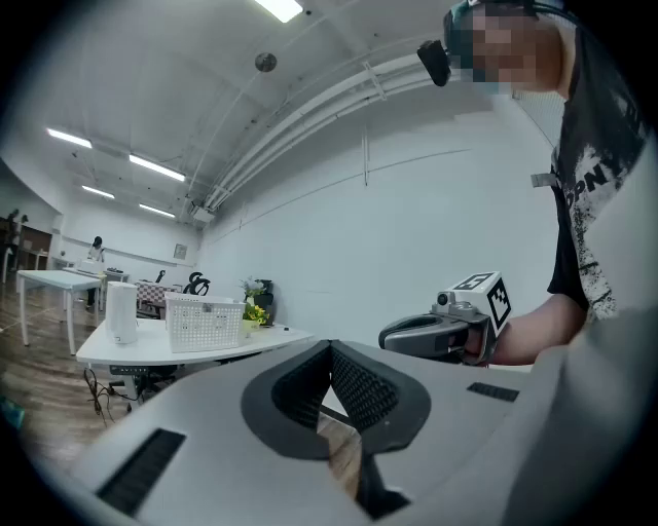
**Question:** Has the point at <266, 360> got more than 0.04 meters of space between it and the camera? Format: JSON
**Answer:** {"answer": true}

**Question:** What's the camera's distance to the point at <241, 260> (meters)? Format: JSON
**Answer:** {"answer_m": 2.437}

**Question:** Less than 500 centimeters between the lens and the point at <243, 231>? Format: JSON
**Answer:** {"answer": true}

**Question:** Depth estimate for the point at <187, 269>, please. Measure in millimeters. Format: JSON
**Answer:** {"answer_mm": 4925}

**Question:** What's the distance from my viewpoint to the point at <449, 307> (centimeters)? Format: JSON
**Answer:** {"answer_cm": 18.1}

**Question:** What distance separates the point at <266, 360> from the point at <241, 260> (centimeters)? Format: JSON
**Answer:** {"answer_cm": 278.3}

